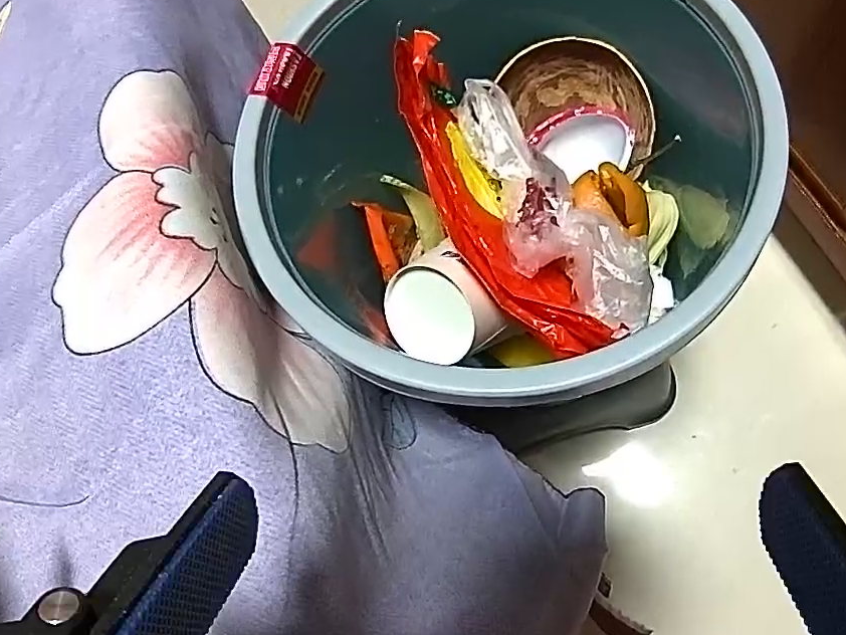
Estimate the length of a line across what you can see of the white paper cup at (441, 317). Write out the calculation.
Physical size ≈ 5.4 cm
Opposite edges: (403, 267), (469, 354)
Size in the image = √((469 − 403)² + (354 − 267)²) = 109 px
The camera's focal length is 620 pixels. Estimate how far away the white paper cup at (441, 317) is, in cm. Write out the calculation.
Depth = focal length × physical size / size in the image = 620 × 5.4 / 109 = 30.7 cm
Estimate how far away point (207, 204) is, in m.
0.20
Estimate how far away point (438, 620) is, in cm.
17.6
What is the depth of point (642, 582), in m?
0.57
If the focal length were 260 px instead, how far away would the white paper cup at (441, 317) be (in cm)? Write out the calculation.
Depth = focal length × physical size / size in the image = 260 × 5.4 / 109 = 12.9 cm
